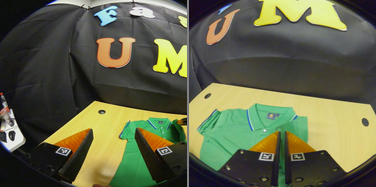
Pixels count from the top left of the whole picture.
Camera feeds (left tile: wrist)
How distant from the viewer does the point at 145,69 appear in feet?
1.57

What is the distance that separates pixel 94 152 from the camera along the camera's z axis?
27.2 cm

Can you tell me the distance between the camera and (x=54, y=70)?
607 mm

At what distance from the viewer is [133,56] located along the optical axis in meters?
0.49

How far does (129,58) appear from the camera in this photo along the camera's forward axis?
1.676 ft

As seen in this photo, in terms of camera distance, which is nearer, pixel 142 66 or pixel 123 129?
pixel 123 129

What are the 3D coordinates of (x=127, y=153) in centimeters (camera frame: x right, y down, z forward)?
(11.5, 27.0, 24.4)

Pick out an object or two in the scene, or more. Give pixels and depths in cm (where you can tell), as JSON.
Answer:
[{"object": "white side desk", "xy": [19, 139]}, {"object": "wooden table", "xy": [94, 123], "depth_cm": 46.8}, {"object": "green polo shirt", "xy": [131, 158], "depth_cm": 21.3}, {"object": "bottle", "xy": [4, 100]}]

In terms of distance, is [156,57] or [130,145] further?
[156,57]

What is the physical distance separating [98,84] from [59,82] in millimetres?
320

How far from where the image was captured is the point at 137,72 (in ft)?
1.67

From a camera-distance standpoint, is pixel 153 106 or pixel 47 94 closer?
pixel 153 106

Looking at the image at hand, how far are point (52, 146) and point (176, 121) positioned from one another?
20.41 inches

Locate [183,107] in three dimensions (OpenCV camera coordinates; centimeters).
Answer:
(66.6, 11.8, 37.9)

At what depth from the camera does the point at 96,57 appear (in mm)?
635

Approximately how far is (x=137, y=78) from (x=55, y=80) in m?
0.61

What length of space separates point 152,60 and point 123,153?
0.62 meters

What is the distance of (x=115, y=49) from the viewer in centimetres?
54.0
